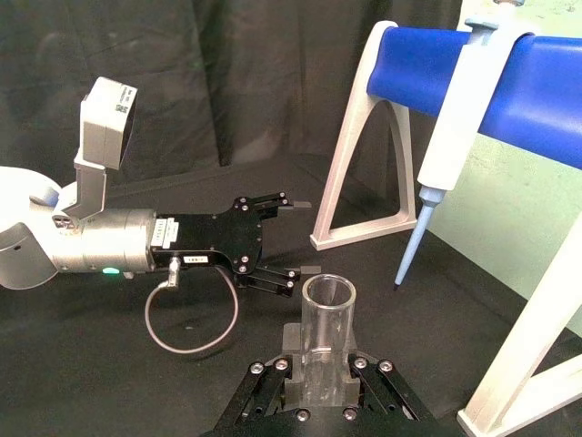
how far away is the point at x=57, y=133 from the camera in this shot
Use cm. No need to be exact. 62 centimeters
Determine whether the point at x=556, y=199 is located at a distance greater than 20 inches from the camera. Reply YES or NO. YES
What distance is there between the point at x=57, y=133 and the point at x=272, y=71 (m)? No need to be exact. 0.40 meters
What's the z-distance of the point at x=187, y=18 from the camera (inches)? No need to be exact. 23 inches
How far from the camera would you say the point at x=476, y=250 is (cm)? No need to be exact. 85 centimeters
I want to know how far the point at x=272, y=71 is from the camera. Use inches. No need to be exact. 27 inches
